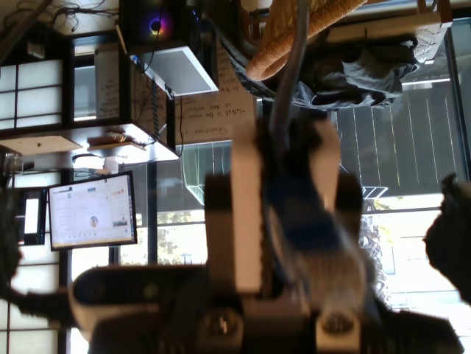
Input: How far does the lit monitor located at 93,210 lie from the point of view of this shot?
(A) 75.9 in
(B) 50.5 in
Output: A
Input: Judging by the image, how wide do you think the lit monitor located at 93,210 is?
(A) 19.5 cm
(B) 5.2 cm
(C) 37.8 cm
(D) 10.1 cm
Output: C
